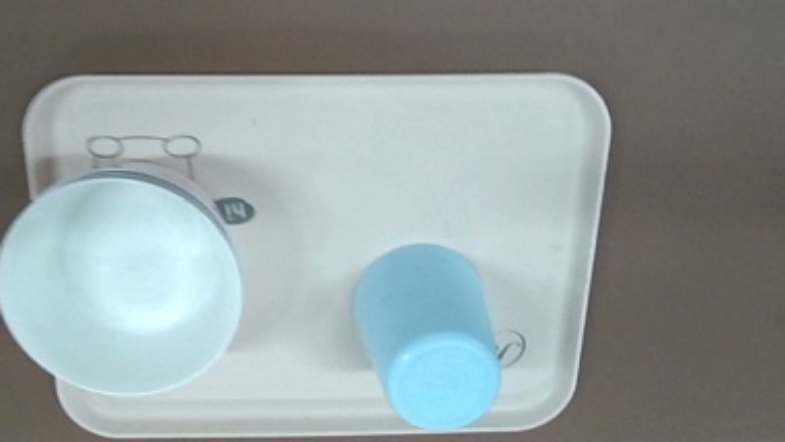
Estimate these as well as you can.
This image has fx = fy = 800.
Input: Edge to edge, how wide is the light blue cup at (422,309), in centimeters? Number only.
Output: 6.2
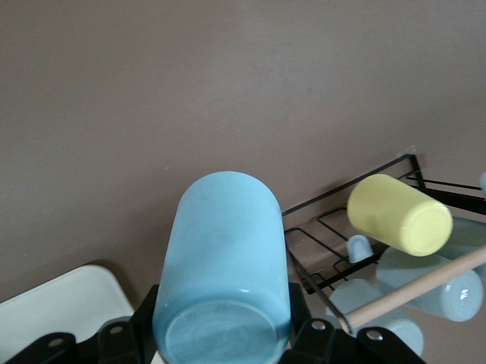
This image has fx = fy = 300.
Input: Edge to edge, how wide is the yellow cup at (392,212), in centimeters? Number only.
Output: 6.1
